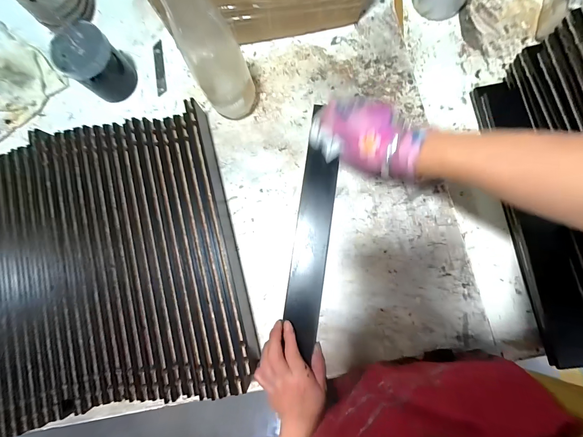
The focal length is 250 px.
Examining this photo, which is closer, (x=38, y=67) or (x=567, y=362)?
(x=567, y=362)

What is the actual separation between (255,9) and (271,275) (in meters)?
0.401

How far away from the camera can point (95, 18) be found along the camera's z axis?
0.459m

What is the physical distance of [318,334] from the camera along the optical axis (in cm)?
37.0

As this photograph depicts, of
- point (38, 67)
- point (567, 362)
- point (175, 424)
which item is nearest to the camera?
point (567, 362)

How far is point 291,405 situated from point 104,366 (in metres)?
0.258

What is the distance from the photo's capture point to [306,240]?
1.223 feet

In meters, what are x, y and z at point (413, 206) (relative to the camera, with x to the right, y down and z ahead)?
(0.185, -0.018, 0.381)

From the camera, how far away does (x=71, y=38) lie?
1.254 feet

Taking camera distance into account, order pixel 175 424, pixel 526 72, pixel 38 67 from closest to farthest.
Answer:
pixel 526 72
pixel 38 67
pixel 175 424

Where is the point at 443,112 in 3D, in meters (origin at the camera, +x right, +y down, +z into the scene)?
(0.253, -0.177, 0.417)

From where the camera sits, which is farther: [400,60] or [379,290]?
[400,60]

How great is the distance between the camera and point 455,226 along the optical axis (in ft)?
1.223

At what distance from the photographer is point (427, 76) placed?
16.76 inches

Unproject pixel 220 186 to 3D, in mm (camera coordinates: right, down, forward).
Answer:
(-113, -52, 399)

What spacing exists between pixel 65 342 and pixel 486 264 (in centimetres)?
61.9

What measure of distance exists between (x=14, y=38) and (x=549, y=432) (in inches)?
32.94

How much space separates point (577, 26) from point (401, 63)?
20.3cm

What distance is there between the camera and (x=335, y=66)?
1.374 ft

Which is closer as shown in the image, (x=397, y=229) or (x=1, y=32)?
(x=397, y=229)

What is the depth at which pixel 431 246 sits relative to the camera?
0.373 m

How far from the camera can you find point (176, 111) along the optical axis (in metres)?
0.423

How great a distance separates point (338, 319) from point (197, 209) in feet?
0.854
